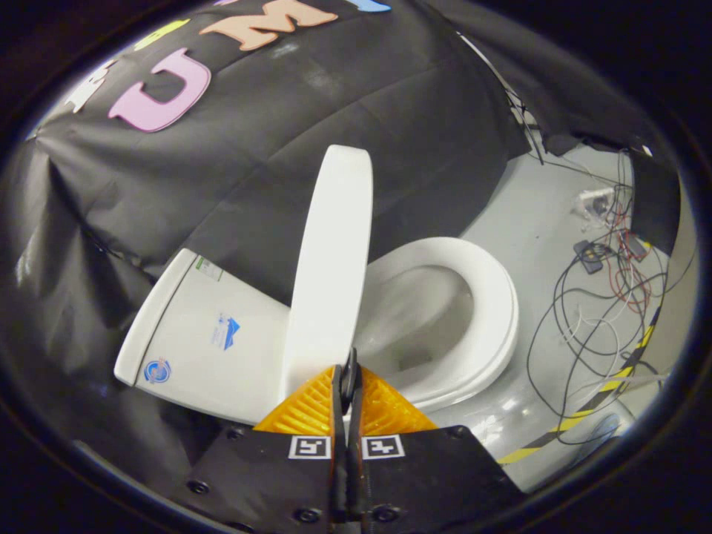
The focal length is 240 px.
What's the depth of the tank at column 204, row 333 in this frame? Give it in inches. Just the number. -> 14.0
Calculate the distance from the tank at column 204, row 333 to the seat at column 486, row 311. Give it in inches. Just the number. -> 17.6
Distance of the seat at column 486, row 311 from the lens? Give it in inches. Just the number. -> 10.6
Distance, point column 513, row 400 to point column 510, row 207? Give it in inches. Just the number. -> 29.6
